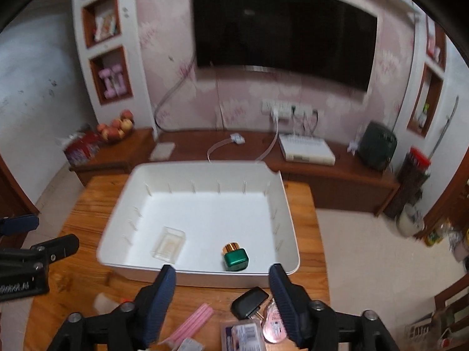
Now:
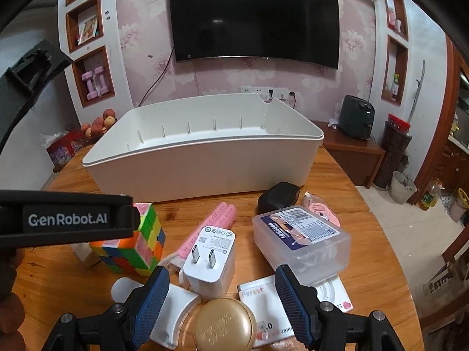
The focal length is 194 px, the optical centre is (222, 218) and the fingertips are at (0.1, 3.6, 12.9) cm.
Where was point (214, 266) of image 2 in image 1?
out of view
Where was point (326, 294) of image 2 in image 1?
out of view
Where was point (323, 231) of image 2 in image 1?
out of view
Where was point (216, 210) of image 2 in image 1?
[198, 310]
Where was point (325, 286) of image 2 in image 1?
out of view
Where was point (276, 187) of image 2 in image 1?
[249, 294]
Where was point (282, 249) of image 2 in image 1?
out of view
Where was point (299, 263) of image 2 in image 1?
out of view
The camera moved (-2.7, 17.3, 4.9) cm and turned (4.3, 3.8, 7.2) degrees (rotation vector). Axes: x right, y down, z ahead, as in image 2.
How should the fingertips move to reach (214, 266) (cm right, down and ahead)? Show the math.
Match in image 1: out of view, so can't triangulate
Depth ≈ 12.8 cm
Right of the camera = (x - centre x) × depth / focal length = (214 - 222) × 12.8 / 194 = -0.5 cm
Down from the camera = (y - centre y) × depth / focal length = (266 - 218) × 12.8 / 194 = 3.2 cm
Offset = (right, down, depth) - fingertips = (-0.5, 3.2, 12.8) - (0.1, 3.6, 12.9) = (-0.6, -0.4, -0.1) cm
Between the fingers? yes
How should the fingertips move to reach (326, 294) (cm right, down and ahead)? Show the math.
Match in image 1: out of view, so can't triangulate
Depth ≈ 12.7 cm
Right of the camera ≈ 8.1 cm
Down from the camera ≈ 6.0 cm
Offset = (right, down, depth) - fingertips = (8.1, 6.0, 12.7) - (0.1, 3.6, 12.9) = (8.0, 2.4, -0.2) cm
Between the fingers? no
